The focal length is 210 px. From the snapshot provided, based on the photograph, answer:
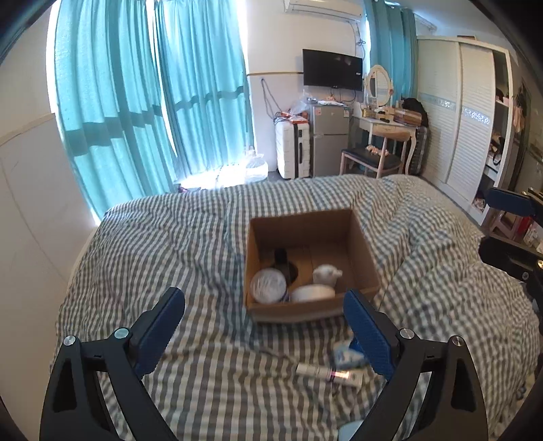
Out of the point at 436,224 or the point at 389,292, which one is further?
the point at 436,224

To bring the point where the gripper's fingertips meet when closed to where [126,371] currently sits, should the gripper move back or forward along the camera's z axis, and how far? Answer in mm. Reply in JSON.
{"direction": "back", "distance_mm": 85}

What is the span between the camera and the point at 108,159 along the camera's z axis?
0.906m

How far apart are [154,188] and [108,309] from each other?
1408 mm

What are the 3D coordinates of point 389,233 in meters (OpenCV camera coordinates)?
(0.330, 0.002, 0.474)

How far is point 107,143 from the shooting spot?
0.871 meters

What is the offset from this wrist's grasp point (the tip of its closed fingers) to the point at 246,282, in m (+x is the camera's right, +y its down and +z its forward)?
(-0.026, 0.046, 0.202)

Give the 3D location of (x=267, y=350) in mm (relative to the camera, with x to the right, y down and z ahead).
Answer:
(8, 199, 314)

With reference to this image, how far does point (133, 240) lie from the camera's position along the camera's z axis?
480 millimetres

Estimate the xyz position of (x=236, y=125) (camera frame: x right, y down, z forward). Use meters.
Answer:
(-0.309, -1.215, 2.140)

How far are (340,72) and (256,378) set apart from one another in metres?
2.576

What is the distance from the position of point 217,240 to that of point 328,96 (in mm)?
2207

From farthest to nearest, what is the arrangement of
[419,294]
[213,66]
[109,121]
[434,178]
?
[434,178] > [213,66] > [109,121] > [419,294]

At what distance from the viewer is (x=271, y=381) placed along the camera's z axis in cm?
26.3

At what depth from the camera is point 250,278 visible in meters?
0.357

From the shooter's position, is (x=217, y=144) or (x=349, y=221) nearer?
(x=349, y=221)

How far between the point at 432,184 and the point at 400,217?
8.100ft

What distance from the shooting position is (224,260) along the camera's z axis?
48.1 cm

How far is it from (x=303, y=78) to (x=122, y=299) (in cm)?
233.9

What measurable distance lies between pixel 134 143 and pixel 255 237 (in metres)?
1.351

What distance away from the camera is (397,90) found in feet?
5.849

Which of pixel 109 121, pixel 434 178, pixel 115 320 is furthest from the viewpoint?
pixel 434 178

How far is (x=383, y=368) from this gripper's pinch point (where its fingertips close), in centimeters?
8.8

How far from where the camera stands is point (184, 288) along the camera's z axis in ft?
1.216

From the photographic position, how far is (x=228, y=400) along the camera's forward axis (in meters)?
0.212

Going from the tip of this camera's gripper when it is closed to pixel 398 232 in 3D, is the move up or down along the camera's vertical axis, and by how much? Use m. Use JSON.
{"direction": "up", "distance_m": 0.034}

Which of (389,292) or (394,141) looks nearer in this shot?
(389,292)
